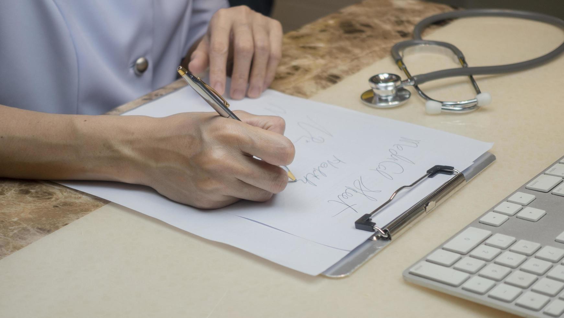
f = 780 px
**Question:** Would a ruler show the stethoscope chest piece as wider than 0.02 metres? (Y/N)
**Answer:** Y.

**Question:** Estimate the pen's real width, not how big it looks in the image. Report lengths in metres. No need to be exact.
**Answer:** 0.01

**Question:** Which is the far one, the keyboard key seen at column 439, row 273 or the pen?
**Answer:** pen

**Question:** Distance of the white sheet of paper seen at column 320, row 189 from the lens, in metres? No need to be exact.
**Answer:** 0.61

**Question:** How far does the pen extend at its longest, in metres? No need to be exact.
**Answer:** 0.12

